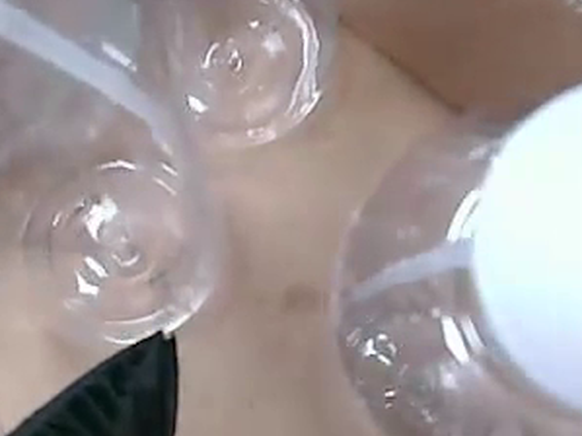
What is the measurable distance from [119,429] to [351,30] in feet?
0.348

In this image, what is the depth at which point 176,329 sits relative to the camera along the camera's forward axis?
0.560 ft

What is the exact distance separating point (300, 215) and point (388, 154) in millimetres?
22

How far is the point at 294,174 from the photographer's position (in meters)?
0.179

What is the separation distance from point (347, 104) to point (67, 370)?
0.253ft

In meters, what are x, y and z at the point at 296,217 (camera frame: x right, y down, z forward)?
(0.001, 0.000, 0.177)

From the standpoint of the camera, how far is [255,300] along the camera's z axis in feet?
0.567

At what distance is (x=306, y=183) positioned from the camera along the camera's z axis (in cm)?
17.8

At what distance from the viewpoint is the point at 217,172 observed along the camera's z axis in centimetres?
18.0

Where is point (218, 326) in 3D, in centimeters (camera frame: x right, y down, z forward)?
(-1.4, 2.1, 17.2)

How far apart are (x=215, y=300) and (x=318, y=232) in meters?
0.025

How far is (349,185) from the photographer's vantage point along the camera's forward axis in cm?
17.8

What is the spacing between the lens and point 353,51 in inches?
7.28

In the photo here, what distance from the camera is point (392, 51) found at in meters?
0.180

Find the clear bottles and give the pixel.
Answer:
(111, 234)
